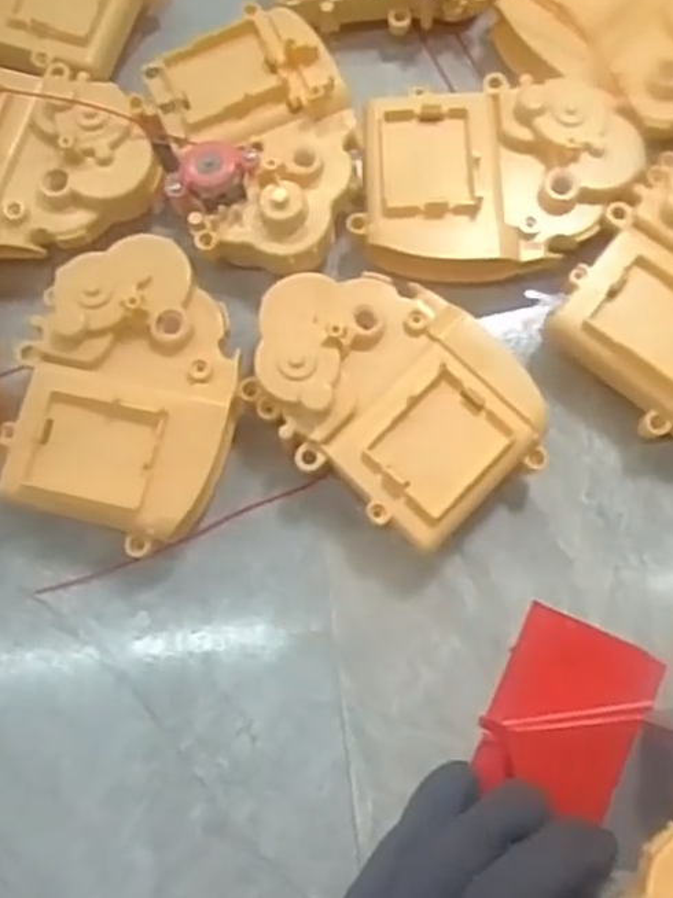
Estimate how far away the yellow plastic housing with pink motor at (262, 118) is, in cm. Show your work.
Edges: (250, 4), (250, 268)
True span ≈ 10.0 cm
Span in pixels = 268 − 4 = 264 px
Focal length ≈ 870 px
Distance from the camera = focal length × true span ÷ span in pixels = 870 × 10.0 ÷ 264 = 33.0 cm
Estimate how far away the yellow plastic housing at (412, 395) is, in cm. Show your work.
Edges: (269, 287), (484, 501)
True span ≈ 10.4 cm
Span in pixels = √((484 − 269)² + (501 − 287)²) = 303 px
Distance from the camera = focal length × true span ÷ span in pixels = 870 × 10.4 ÷ 303 = 29.9 cm
